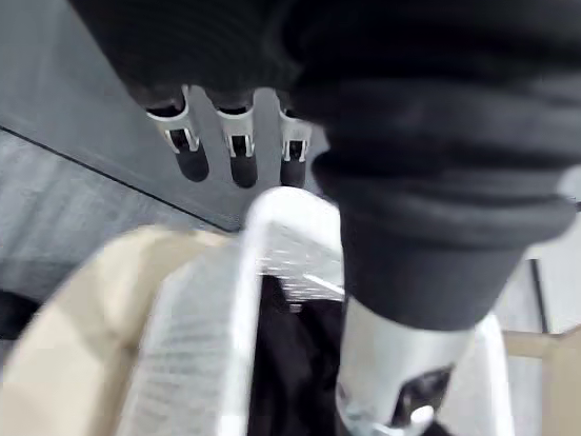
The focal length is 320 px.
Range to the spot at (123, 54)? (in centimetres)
I'd estimate 8.0 cm.
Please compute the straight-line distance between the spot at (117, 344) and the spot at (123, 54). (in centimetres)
That's roughly 18.7 cm.
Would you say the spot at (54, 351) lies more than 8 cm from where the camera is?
Yep
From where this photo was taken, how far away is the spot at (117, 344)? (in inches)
About 7.9 in from the camera.
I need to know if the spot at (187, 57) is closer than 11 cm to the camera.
Yep
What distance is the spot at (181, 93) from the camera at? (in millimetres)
110 mm.
